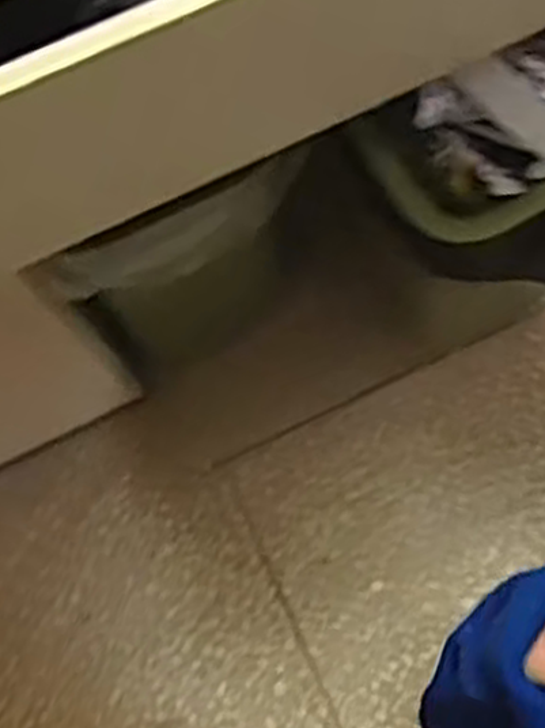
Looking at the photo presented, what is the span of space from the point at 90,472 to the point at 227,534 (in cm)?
18.3

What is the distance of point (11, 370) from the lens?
1.214 m

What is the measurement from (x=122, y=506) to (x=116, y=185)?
0.402 m

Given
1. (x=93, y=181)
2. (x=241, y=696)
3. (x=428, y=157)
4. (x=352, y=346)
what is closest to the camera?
(x=428, y=157)

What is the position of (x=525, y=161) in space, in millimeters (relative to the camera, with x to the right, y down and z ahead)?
(216, -173, 886)

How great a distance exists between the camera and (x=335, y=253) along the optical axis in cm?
131.2

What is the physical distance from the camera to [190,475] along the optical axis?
1323 mm

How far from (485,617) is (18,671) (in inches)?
38.31

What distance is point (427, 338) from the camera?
1.336 m

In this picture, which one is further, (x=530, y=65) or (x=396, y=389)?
(x=396, y=389)

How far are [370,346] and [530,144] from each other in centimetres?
52.1

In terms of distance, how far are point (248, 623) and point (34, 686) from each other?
259 millimetres

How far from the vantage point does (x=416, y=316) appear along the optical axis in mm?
1335

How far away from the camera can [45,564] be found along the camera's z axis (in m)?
1.304

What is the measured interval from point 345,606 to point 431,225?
0.547 metres

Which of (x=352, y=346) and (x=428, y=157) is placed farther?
(x=352, y=346)

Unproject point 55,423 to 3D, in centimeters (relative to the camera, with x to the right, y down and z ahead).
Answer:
(-25.4, 7.0, 128.5)

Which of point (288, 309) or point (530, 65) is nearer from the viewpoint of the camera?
point (530, 65)

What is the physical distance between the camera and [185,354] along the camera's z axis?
1.323 m

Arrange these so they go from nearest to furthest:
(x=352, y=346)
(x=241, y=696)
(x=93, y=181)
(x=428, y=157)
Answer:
(x=428, y=157) → (x=93, y=181) → (x=241, y=696) → (x=352, y=346)

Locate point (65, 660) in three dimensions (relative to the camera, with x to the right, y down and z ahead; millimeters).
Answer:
(-238, 345, 1270)

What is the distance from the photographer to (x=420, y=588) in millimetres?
1242

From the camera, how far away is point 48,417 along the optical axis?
1276mm
